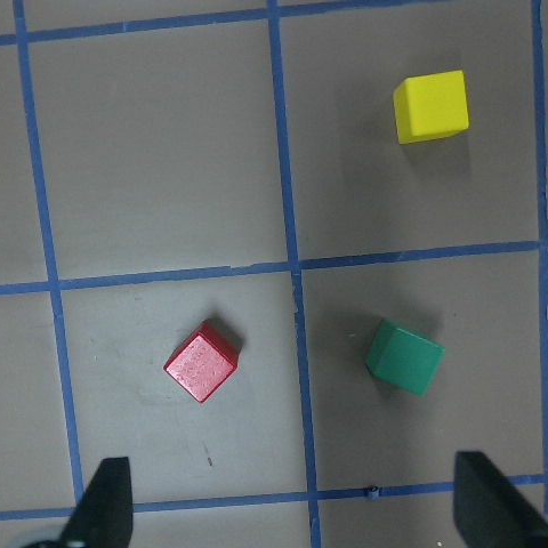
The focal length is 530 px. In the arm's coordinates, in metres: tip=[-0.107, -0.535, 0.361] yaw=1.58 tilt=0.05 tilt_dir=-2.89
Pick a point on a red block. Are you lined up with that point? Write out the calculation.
Red block: at (204, 360)
Going straight down, the gripper lands at: (267, 309)
Gap right in the image ≈ -0.058 m
Gap up in the image ≈ -0.038 m
Image right, in the arm's axes = (cos(yaw), sin(yaw)) = (cos(1.58), sin(1.58)) = (-0.009, 1.000)
Image up, in the arm's axes = (-sin(yaw), cos(yaw)) = (-1.000, -0.009)
Move = gap right × image right + gap up × image up = -0.058 × (-0.009, 1.000) + (-0.038) × (-1.000, -0.009) = (0.039, -0.058) m
Target = tip + move = (-0.107, -0.535) + (0.039, -0.058) = (-0.068, -0.593) m
Length of the move = √(0.039² + (-0.058)²) = 0.070 m
Lined up (within 0.02 m)? 0.070 ≥ 0.02, so no
